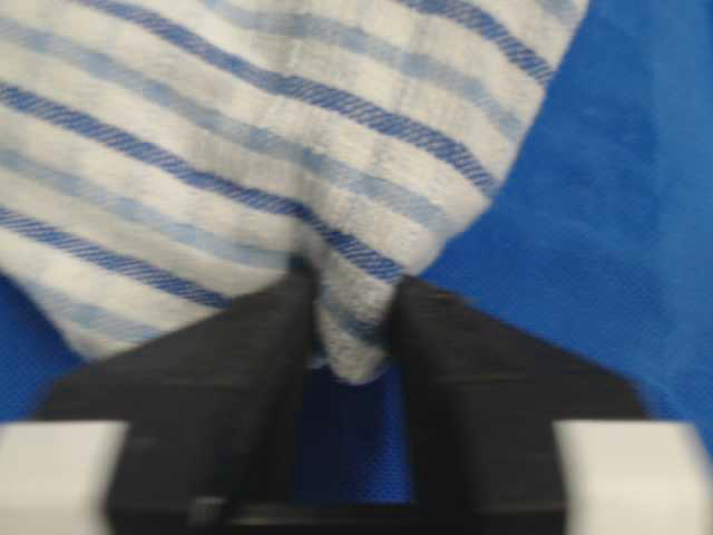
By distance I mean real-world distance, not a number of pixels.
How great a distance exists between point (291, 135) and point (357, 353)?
4.5 centimetres

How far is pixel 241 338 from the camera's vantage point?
0.381 feet

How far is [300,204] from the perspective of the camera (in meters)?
0.140

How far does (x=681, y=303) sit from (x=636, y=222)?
0.023 metres

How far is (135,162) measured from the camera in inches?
5.51

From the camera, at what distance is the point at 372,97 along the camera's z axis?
0.447ft

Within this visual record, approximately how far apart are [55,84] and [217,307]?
5.6 cm

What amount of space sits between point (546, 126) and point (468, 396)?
113mm

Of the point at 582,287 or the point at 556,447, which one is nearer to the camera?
the point at 556,447

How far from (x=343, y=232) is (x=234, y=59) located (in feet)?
0.140

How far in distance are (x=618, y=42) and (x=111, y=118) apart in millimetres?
137

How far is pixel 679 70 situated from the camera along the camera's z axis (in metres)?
0.192

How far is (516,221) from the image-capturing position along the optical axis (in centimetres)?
18.0

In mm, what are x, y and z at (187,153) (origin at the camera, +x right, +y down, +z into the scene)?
(-31, -22, 143)

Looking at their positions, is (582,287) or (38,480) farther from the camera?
(582,287)

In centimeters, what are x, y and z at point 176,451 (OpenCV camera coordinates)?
(-2.1, 2.4, 8.9)

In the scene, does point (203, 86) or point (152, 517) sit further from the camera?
point (203, 86)

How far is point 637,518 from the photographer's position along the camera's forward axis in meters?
0.082

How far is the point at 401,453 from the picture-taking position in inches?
6.42

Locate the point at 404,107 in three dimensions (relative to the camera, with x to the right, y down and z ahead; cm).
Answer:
(1.2, -3.0, 13.6)

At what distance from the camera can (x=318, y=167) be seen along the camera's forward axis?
0.136 meters
